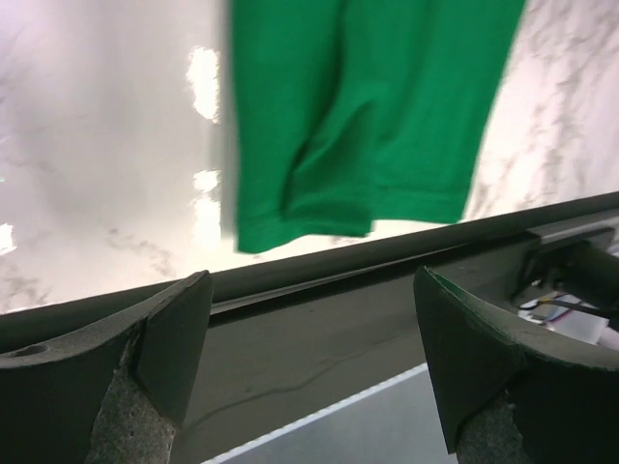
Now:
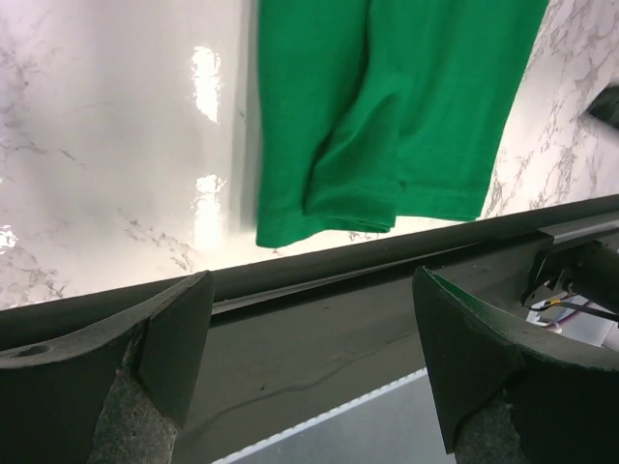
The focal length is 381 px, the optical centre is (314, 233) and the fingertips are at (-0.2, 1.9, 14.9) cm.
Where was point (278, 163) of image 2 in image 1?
[256, 171]
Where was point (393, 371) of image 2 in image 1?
[381, 372]
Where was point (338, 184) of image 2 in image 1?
[316, 190]
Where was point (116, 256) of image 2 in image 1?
[97, 264]
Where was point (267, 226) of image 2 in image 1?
[247, 232]
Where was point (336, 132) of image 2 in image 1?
[312, 140]
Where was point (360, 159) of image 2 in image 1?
[337, 165]
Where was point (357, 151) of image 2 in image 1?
[334, 158]
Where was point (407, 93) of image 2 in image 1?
[384, 100]
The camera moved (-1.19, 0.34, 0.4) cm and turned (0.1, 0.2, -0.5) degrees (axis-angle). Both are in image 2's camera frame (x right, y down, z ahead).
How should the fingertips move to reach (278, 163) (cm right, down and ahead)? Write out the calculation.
Same point in image 1: (256, 171)
Lens distortion: small
Without the rotation = (256, 171) rotated by (-0.1, -0.2, 0.5) degrees = (255, 171)
Parallax in x = 255 - 278 = -23 px
Pixels from centre = 255 - 314 = -59 px
Depth = (focal length * move right - pixels from centre * move ahead) / parallax = (381 * (-1.19) - (-59) * 0.4) / (-23) = (-453.39 - (-23.6)) / (-23) = -429.79 / (-23) = 18.7 cm
Right of the camera = (x - centre x) * depth / focal length = (278 - 314) * 18.7 / 381 = -1.8 cm
Down from the camera = (y - centre y) * depth / focal length = (163 - 233) * 18.7 / 381 = -3.4 cm
From the fingertips = (right, down, depth) - fingertips = (-1.8, -3.4, 18.7) - (-0.2, 1.9, 14.9) = (-1.6, -5.3, 3.8) cm
Would the fingertips close on that exact spot? no
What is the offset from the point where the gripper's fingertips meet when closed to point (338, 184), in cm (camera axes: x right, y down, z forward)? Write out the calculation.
Same point in image 1: (316, 190)
Lens distortion: small
Without the rotation = (316, 190) rotated by (-0.1, -0.2, 0.5) degrees = (315, 191)
Parallax in x = 315 - 338 = -23 px
Pixels from centre = 315 - 314 = 1 px
Depth = (focal length * move right - pixels from centre * move ahead) / parallax = (381 * (-1.19) - 1 * 0.4) / (-23) = (-453.39 - 0.4) / (-23) = -453.79 / (-23) = 19.7 cm
Right of the camera = (x - centre x) * depth / focal length = (338 - 314) * 19.7 / 381 = 1.2 cm
Down from the camera = (y - centre y) * depth / focal length = (184 - 233) * 19.7 / 381 = -2.5 cm
From the fingertips = (right, down, depth) - fingertips = (1.2, -2.5, 19.7) - (-0.2, 1.9, 14.9) = (1.4, -4.4, 4.8) cm
Would the fingertips close on that exact spot? no
